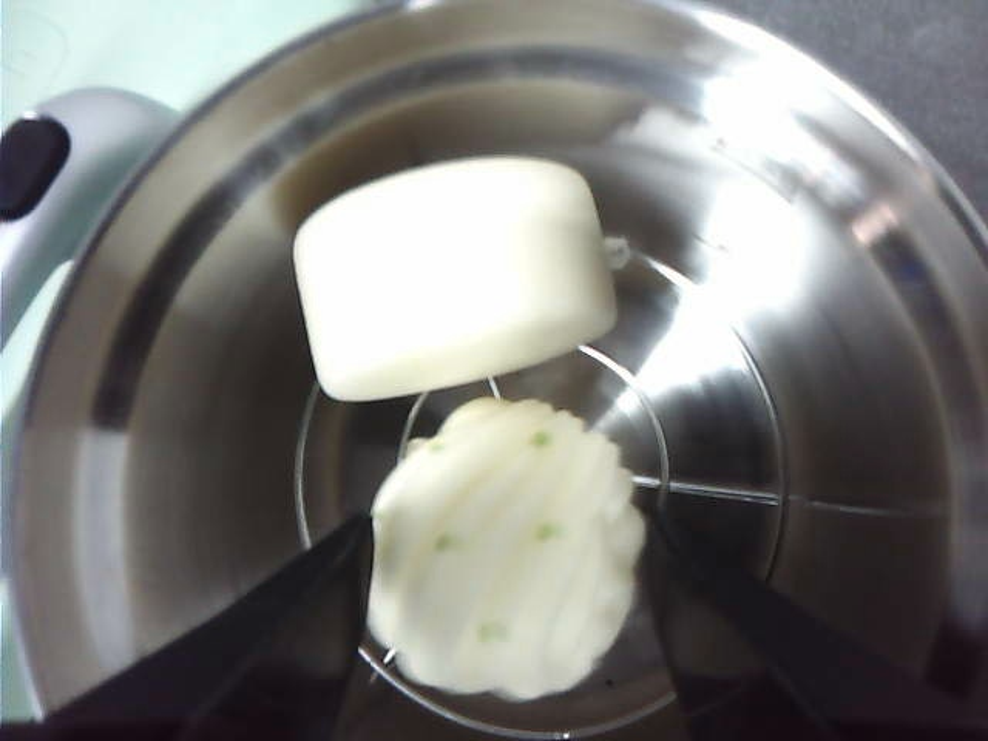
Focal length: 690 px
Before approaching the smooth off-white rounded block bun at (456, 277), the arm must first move 0.010 m to the left and 0.043 m up.
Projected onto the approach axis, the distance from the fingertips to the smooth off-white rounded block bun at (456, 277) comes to 0.013 m.
